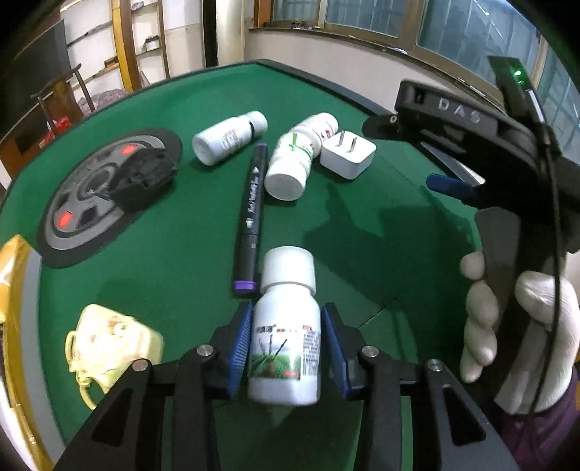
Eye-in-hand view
Along the viewing direction, how far away is the point at [454, 126]? Answer: 2.7 in
What distance is the point at [243, 71] from the camera at? Answer: 16.5 in
So how far away from us is the point at [160, 264] in this picture? Answer: 5.6 in
Is the gap between the camera and the point at [261, 252] smaller than 11 in? Answer: Yes
How much distance lies between the point at [352, 184] and the point at [243, 71], point to point? Answer: 18.7 in
Estimate, in the real 3D scene, the distance from the point at [454, 126] to the point at [170, 91]. Answer: 21.0 in
At what distance from the camera does the point at [102, 303] appear? Answer: 4.8 in
Estimate the real-world distance between the point at [261, 252] and the point at [102, 303]. Answer: 5.1 in
